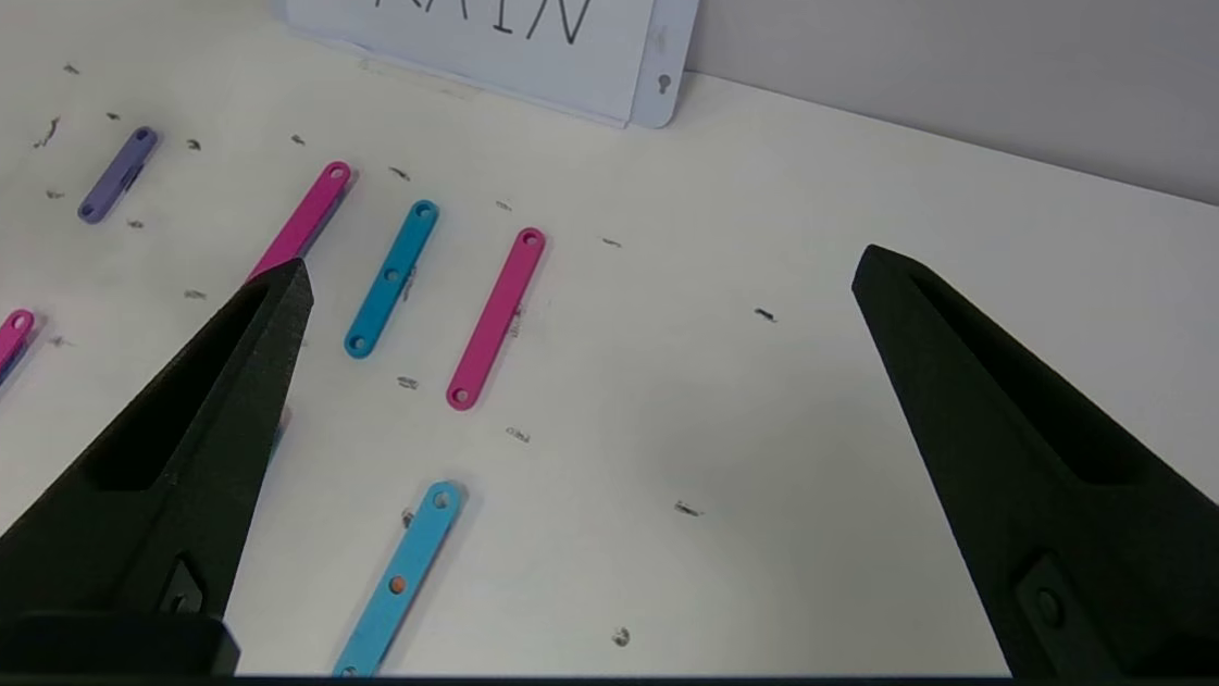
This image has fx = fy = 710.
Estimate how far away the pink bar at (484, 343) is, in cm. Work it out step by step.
True size ≈ 13.0 cm
Edges: (456, 409), (535, 229)
Size in pixels = sqrt((535 - 456)^2 + (409 - 229)^2) = 197 px
Depth = focal length * true size / size in pixels = 710 * 13.0 / 197 = 46.9 cm
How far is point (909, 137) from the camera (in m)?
0.469
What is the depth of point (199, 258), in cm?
49.9
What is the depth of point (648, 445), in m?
0.407
